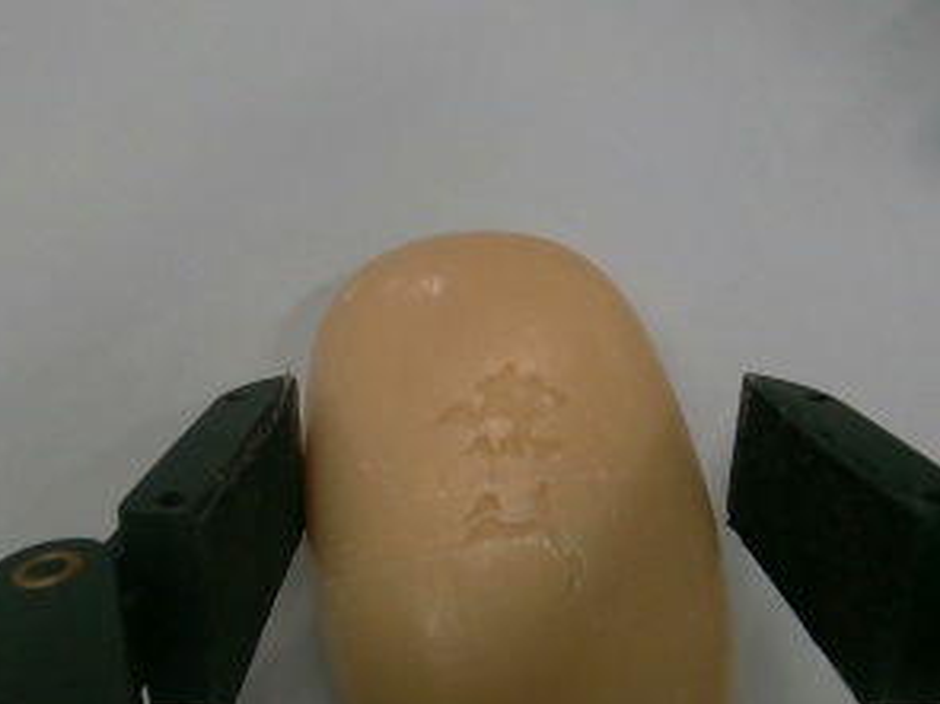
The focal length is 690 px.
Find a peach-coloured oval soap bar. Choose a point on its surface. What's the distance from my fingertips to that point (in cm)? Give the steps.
Where the fingertips would meet: at (505, 428), depth ≈ 11.4 cm
Peach-coloured oval soap bar: at (514, 536), depth ≈ 7.5 cm
Ahead = object depth - fingertip depth = 7.5 - 11.4 = -3.9 cm
Right of the fingertips ≈ -0.2 cm
Down from the fingertips ≈ 0.9 cm
Total distance = sqrt(ahead^2 + right^2 + down^2) = sqrt((-3.9)^2 + (-0.2)^2 + 0.9^2) = 4.0 cm
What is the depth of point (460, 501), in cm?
7.7
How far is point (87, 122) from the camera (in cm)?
14.4
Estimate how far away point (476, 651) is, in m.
0.07
